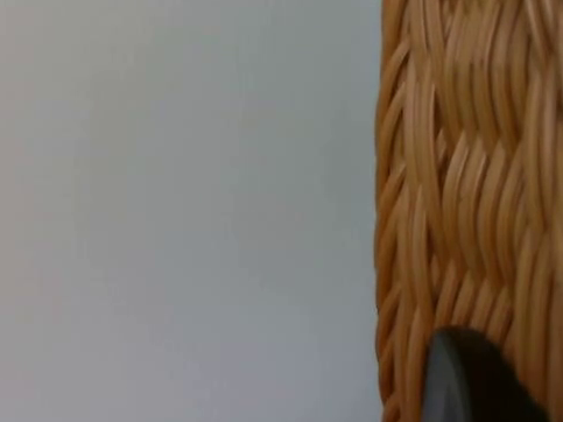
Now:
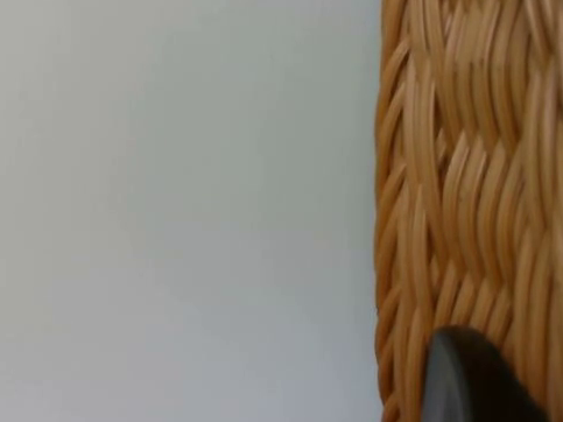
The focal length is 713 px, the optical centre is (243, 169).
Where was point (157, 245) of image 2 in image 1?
[60, 214]
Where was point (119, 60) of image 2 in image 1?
[4, 26]
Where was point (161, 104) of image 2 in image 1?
[53, 70]
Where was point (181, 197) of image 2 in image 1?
[81, 164]
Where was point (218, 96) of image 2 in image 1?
[115, 59]
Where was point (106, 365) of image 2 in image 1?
[13, 337]
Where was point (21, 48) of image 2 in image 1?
out of view
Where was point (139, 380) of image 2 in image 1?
[49, 350]
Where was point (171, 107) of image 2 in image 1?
[65, 73]
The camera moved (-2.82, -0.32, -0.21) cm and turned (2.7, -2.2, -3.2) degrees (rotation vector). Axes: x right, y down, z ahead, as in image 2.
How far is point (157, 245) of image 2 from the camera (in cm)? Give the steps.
Match in image 1: (60, 214)
Lens distortion: small
Corrected for the turn = (60, 214) rotated by (-2.7, 2.2, 3.2) degrees = (85, 238)
Parallax in x = 85 − 157 = -72 px
Pixels from centre = 85 − 243 = -158 px
Depth = (focal length × move right − pixels from centre × move ahead) / parallax = (713 × (-2.82) − (-158) × (-0.21)) / (-72) = (-2010.66 − 33.18) / (-72) = -2043.84 / (-72) = 28.4 cm
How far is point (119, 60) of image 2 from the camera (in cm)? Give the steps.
Match in image 1: (4, 26)
Lens distortion: small
Corrected for the turn = (4, 26) rotated by (-2.7, 2.2, 3.2) degrees = (43, 50)
Parallax in x = 43 − 119 = -76 px
Pixels from centre = 43 − 243 = -200 px
Depth = (focal length × move right − pixels from centre × move ahead) / parallax = (713 × (-2.82) − (-200) × (-0.21)) / (-76) = (-2010.66 − 42) / (-76) = -2052.66 / (-76) = 27.0 cm
